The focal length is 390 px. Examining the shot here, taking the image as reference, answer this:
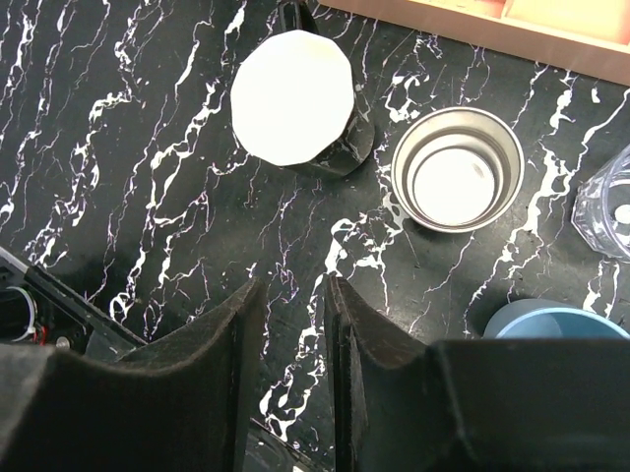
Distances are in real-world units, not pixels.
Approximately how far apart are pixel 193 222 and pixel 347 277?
0.558 feet

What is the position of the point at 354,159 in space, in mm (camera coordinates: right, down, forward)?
(30, -61, 294)

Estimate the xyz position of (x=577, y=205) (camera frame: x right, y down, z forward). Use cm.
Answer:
(18.4, -2.4, 27.0)

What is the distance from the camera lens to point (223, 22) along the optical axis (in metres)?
0.383

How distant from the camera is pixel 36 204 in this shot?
47.0 centimetres

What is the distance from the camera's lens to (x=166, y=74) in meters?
0.406

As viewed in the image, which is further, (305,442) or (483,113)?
(305,442)

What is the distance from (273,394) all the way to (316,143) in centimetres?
24.9

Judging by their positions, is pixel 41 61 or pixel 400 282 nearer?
pixel 400 282

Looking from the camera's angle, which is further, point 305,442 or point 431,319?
point 305,442

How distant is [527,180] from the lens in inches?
11.66

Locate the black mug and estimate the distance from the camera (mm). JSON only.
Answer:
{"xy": [292, 98], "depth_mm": 240}

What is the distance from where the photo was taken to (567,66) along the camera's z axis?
0.923 ft

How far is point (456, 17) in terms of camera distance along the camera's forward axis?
281 mm

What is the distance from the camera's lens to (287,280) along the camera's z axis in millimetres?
361

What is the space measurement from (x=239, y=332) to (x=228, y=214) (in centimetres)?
29.2

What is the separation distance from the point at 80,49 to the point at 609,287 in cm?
57.7

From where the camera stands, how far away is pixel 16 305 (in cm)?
43.9
